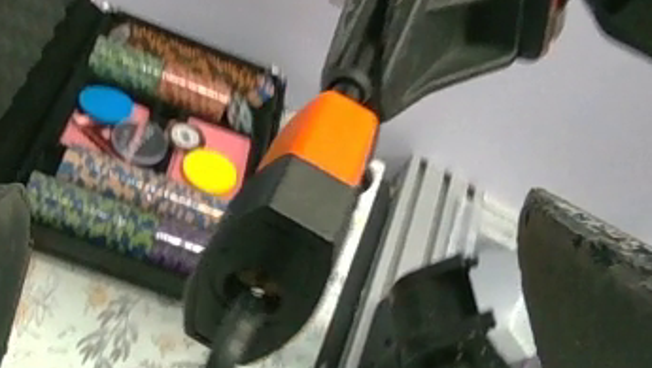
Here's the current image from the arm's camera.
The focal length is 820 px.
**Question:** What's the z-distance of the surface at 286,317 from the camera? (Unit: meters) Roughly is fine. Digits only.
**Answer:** 0.15

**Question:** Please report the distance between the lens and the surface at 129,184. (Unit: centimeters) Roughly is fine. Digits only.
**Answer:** 65

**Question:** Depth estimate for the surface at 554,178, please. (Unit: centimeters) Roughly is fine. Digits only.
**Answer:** 89

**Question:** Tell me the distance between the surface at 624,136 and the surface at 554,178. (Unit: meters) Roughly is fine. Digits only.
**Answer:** 0.09

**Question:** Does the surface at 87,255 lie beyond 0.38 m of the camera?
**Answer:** Yes

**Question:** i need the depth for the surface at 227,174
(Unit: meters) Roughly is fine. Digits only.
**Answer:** 0.73

